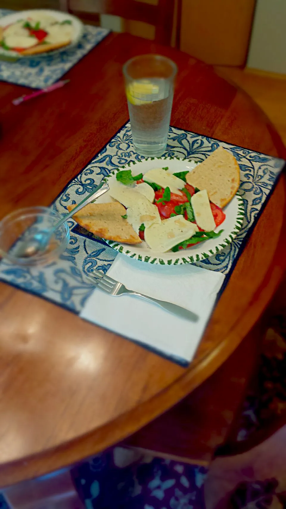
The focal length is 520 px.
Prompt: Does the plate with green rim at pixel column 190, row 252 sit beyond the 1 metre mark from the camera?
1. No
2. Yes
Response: 1

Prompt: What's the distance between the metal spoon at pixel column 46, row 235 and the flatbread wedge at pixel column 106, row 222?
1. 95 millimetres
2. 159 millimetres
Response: 1

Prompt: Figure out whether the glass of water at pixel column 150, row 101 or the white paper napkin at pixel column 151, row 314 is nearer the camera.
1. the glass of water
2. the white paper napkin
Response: 2

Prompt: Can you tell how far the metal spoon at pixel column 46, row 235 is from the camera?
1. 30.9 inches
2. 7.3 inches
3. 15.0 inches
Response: 1

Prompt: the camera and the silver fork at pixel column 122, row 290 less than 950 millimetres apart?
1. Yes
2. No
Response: 1

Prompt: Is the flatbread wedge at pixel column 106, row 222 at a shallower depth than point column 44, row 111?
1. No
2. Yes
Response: 2

